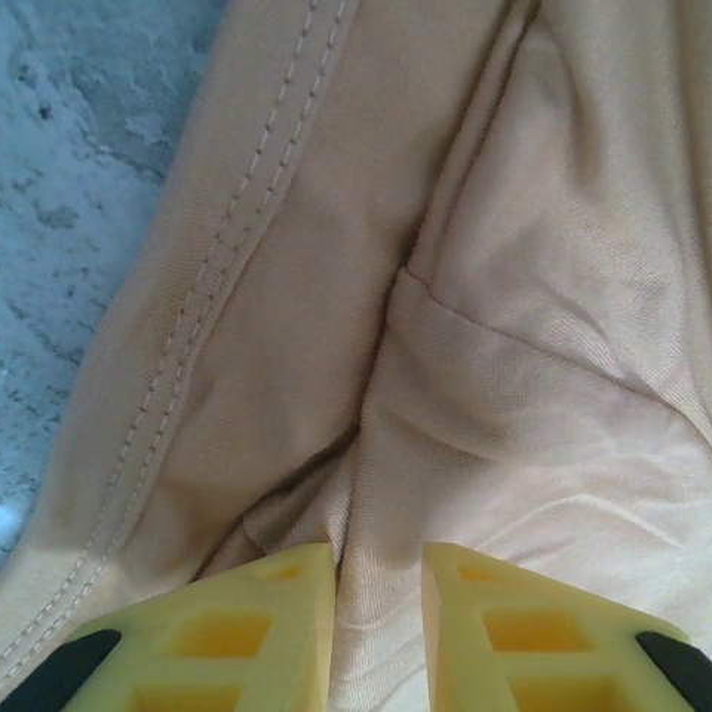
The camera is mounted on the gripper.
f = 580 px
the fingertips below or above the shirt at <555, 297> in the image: below
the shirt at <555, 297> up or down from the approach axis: up
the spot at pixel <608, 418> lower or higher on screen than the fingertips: higher
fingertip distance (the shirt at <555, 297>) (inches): 2.1
